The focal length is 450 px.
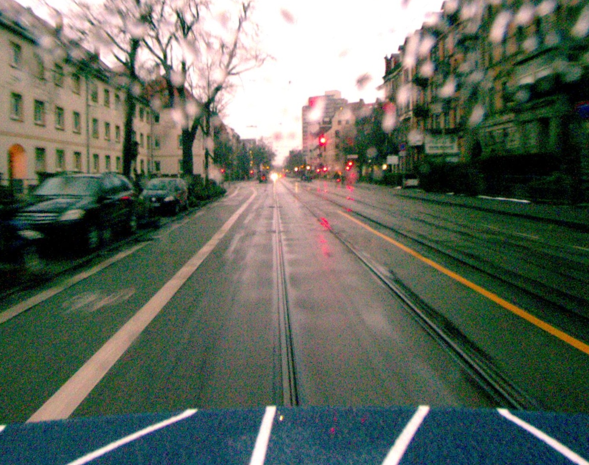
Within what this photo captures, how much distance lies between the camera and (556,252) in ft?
30.3

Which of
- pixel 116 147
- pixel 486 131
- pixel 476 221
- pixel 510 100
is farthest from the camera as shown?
pixel 116 147

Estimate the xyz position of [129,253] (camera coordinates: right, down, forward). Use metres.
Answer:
(-3.88, 0.46, 10.47)

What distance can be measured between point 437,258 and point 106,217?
24.2 ft

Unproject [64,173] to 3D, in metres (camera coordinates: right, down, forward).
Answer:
(-16.20, -4.18, 30.62)

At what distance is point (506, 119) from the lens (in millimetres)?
33704

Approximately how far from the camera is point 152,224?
14.1 meters

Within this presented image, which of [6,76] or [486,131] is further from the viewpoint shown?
[486,131]

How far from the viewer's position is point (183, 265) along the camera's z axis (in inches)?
342

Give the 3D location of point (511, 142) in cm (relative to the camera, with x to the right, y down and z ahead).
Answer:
(1595, -675, 3376)

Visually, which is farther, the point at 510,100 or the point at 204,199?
the point at 510,100

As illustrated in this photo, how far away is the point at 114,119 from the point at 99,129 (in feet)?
11.5

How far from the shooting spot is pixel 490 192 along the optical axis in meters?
24.0

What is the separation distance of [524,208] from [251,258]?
12761mm

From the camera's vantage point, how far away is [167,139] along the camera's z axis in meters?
53.8

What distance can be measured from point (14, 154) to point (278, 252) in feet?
76.4

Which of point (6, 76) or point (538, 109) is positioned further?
point (538, 109)

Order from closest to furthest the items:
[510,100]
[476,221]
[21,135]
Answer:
1. [476,221]
2. [21,135]
3. [510,100]

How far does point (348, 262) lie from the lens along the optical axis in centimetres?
824

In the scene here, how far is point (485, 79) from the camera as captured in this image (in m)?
36.2

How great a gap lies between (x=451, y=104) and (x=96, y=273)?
4210cm

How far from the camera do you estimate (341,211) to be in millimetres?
17924

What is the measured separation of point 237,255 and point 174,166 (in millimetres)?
47754
